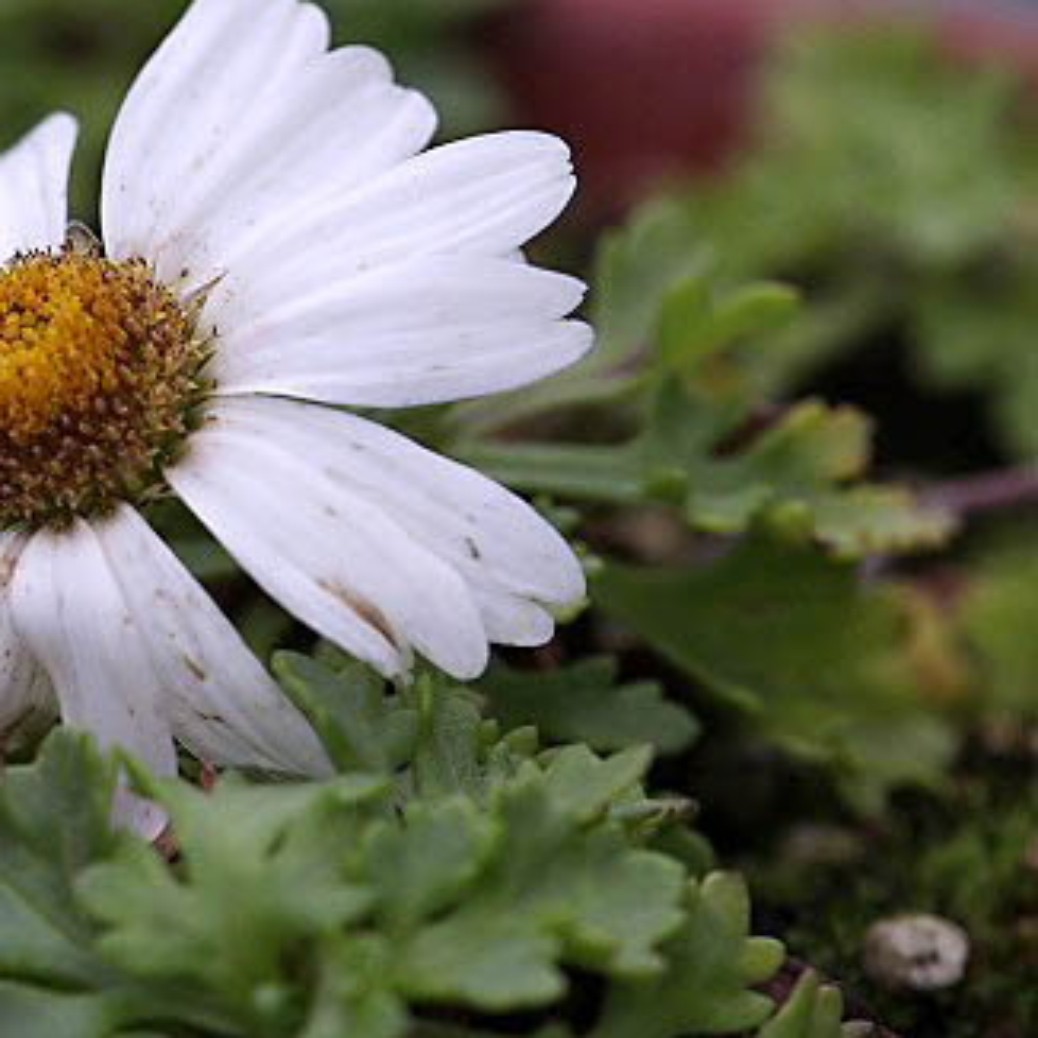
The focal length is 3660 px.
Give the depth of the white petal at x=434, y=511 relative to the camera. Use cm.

22.6 cm

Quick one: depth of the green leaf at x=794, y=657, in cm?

27.3 cm

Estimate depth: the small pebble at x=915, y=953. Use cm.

26.3 cm

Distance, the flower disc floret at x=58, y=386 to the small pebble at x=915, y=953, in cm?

7.7 cm

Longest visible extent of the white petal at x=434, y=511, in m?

0.025 m

